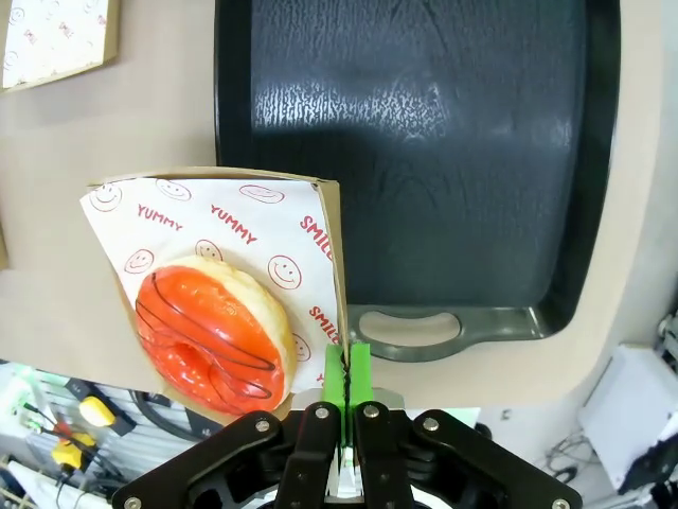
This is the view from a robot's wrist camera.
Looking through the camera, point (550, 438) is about 1.658m away.
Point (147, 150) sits 0.266m from the camera.
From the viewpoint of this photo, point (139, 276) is 0.156m away.
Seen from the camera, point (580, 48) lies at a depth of 0.221m.
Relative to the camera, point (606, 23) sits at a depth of 0.198m.
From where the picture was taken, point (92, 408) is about 0.554m away.
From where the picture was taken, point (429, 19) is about 0.222m away.
